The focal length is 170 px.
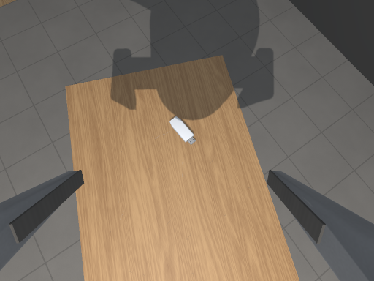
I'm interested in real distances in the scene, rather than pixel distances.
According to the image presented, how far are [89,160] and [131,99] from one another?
0.302ft

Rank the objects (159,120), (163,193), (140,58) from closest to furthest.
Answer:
(163,193)
(159,120)
(140,58)

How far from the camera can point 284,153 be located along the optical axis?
212 millimetres

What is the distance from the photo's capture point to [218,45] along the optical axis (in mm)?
247

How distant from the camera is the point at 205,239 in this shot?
0.19 m

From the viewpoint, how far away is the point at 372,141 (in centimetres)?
21.9

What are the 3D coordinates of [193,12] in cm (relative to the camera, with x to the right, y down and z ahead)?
(1.0, -19.9, 26.0)

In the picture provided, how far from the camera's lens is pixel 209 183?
0.657 ft

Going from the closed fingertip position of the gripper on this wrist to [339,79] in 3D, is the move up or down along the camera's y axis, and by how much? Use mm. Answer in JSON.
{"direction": "up", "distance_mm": 107}

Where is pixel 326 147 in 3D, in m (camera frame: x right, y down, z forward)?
(0.181, 0.009, 0.216)

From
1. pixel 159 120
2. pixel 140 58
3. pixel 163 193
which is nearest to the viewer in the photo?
pixel 163 193

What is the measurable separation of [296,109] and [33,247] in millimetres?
356

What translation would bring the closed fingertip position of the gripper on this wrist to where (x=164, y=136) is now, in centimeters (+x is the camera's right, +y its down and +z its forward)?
(-2.1, -2.6, 11.5)

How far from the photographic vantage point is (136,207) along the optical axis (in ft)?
0.63

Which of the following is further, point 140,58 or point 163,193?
point 140,58

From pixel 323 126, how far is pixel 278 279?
7.55 inches

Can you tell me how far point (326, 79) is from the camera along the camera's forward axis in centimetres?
23.8

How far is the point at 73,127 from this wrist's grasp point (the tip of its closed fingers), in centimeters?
18.2

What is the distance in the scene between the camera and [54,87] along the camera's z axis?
225mm

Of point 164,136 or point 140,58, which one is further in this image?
point 140,58

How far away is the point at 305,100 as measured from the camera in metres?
0.23

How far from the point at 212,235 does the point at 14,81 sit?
0.32 metres

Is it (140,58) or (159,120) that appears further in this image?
(140,58)

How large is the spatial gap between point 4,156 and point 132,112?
6.34 inches

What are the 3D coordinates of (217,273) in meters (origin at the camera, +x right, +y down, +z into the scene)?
(0.033, 0.142, 0.179)

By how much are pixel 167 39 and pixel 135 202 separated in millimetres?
230
